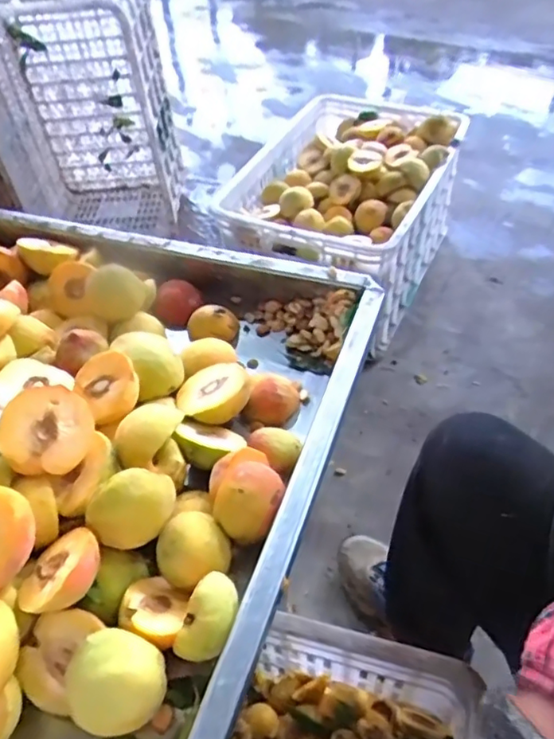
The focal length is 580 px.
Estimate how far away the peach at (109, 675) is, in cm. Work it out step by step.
Endpoints: (115, 627), (115, 736)
Actual size ≈ 7.1 cm
Size in the image = 736 - 627 = 109 px
Depth = focal length × actual size / size in the image = 580 × 7.1 / 109 = 37.8 cm
